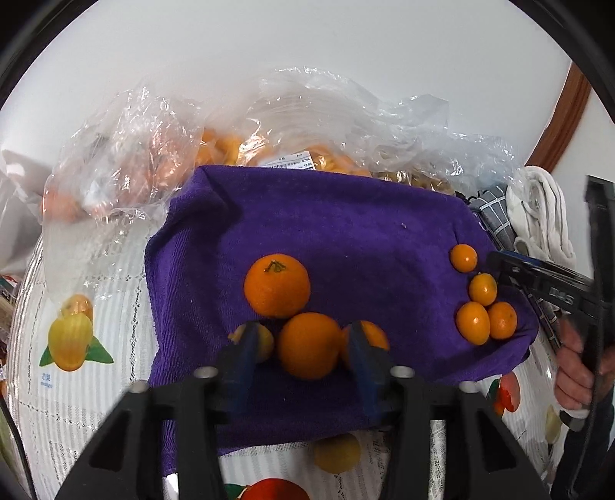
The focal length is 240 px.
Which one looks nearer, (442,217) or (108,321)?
(108,321)

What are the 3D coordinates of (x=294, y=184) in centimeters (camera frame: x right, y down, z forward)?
(-0.9, -7.8, 21.4)

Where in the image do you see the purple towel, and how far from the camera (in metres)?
[327,215], 0.228 metres

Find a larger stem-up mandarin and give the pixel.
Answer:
(276,285)

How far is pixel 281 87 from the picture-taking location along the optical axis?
0.651 feet

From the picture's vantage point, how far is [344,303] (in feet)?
0.572

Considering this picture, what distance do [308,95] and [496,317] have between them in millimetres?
301

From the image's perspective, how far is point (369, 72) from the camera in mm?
225

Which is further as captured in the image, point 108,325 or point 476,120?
point 476,120

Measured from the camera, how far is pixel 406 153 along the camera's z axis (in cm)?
25.1

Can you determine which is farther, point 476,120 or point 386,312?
point 476,120

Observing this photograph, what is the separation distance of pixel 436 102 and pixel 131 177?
33.2 cm

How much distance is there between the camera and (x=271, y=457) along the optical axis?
0.348 ft

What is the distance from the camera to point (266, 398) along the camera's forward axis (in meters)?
0.123

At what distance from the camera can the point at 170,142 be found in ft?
0.571

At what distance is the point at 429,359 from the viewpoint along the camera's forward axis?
159 millimetres

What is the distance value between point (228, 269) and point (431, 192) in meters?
0.246

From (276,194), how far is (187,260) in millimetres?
111

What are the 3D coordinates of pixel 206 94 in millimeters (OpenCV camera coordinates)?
(-113, -200, 203)

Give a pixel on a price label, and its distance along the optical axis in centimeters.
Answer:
(292, 161), 22.5 centimeters
